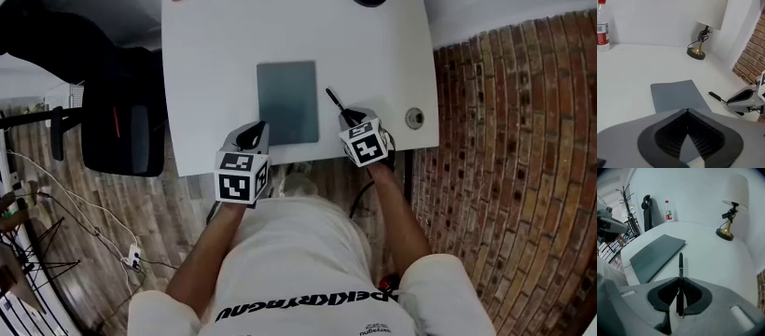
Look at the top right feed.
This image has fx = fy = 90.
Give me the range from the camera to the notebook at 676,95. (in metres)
0.266 m
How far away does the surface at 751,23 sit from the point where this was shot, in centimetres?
47.0 cm
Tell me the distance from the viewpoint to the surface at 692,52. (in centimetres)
51.5 cm
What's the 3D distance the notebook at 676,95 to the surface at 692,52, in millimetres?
352 mm
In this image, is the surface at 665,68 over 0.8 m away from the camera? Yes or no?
No
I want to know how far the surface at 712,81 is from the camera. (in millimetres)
387 mm
